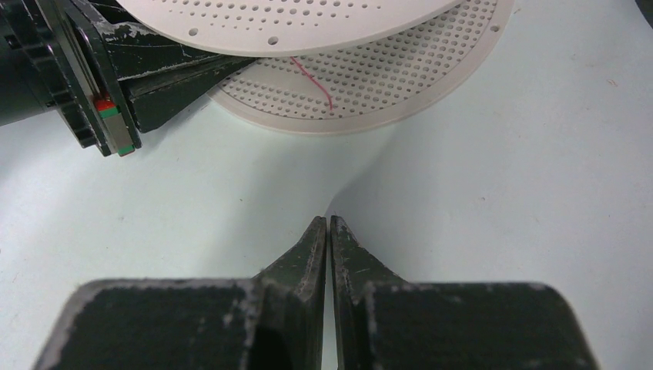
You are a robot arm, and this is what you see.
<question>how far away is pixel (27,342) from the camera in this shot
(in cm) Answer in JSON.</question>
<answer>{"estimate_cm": 16.0}</answer>
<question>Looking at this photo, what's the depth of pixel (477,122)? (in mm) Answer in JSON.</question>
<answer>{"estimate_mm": 156}</answer>
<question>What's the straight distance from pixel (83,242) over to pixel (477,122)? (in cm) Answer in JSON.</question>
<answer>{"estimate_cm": 20.8}</answer>
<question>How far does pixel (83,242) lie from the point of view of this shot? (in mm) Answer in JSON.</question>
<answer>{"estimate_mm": 171}</answer>
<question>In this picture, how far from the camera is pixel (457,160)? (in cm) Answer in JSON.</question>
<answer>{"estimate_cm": 15.2}</answer>
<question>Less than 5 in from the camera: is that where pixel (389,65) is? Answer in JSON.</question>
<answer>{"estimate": false}</answer>
